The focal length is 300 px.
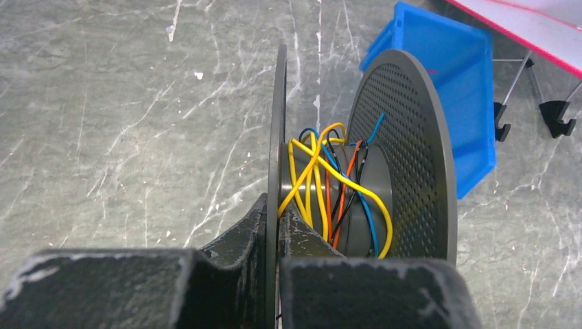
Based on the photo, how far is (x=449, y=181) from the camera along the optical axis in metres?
0.109

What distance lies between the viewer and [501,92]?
0.554 metres

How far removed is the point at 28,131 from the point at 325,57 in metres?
0.417

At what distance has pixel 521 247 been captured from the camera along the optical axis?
485mm

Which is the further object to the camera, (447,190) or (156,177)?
(156,177)

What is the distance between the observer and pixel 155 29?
1.387ft

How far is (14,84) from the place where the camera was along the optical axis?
14.32 inches

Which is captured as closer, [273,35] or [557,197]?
[273,35]

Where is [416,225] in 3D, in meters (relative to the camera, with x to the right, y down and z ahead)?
(0.054, 0.026, 0.127)

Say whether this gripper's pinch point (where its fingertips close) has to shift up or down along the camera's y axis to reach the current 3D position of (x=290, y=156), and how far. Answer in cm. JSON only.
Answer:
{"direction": "up", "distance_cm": 2.3}

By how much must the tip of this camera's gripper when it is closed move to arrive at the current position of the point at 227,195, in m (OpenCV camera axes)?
(-0.077, 0.021, 0.244)

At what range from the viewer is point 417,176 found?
12.9 centimetres

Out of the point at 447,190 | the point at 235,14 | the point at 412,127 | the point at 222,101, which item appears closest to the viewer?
the point at 447,190

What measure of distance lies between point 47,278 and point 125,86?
42.8cm

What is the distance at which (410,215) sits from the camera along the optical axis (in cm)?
13.3

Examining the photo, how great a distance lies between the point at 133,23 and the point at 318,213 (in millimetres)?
420

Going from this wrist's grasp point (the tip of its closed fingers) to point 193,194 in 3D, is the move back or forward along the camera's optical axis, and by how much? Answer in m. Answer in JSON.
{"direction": "forward", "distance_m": 0.234}

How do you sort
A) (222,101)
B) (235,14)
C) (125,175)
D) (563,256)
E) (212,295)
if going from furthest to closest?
1. (563,256)
2. (235,14)
3. (222,101)
4. (125,175)
5. (212,295)

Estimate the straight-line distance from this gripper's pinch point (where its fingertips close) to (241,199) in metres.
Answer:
0.255

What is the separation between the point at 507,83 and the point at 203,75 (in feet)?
1.842

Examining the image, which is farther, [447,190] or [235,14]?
[235,14]

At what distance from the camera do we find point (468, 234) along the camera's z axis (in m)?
0.466

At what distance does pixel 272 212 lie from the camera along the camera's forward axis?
0.355ft

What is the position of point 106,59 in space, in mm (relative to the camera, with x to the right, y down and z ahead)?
(-249, -144, 397)

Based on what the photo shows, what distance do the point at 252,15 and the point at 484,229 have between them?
1.664 ft

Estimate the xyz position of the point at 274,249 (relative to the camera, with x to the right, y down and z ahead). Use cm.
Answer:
(-0.6, 3.0, 10.7)

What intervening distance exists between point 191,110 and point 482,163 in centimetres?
39.1
